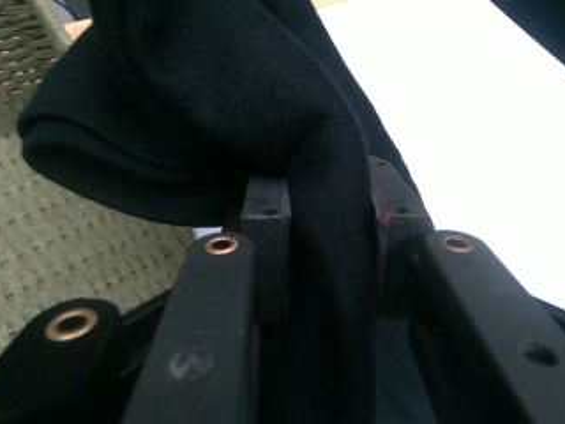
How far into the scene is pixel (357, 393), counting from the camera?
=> It's about 8.8 centimetres away.
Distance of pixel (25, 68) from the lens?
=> About 30.5 centimetres.
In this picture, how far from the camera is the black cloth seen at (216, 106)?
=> About 9.6 centimetres from the camera.
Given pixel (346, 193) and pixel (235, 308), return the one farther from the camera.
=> That would be pixel (346, 193).
